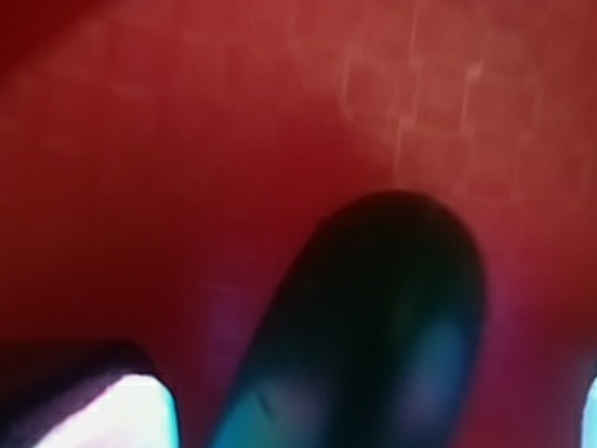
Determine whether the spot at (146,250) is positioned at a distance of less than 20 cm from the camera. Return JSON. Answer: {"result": true}
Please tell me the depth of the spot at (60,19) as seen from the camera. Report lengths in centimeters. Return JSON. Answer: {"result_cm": 8.0}
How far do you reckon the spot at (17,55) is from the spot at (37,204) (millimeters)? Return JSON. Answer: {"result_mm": 22}
